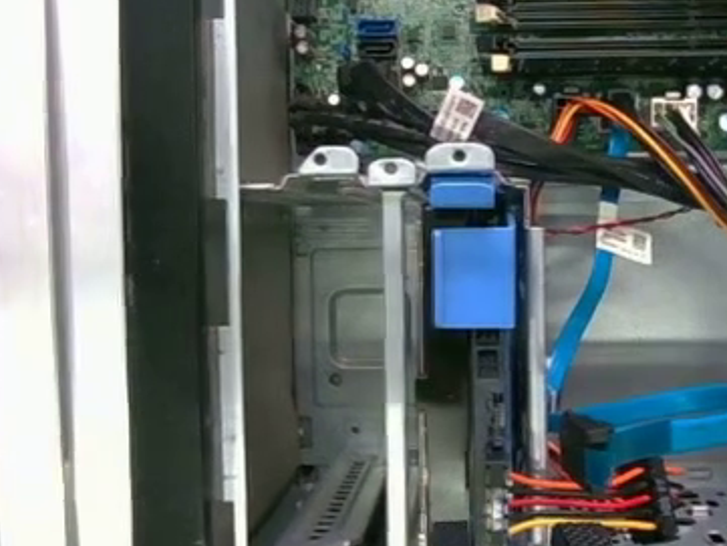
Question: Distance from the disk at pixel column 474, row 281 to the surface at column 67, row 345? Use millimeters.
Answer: 256 mm

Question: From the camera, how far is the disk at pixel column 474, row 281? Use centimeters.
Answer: 20.7 cm

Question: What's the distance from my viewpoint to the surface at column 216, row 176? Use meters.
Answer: 0.204 m

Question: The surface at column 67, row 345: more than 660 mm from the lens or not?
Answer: No

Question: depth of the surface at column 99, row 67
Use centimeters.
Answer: 38.8 cm

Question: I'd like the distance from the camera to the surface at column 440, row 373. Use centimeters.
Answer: 21.4 cm

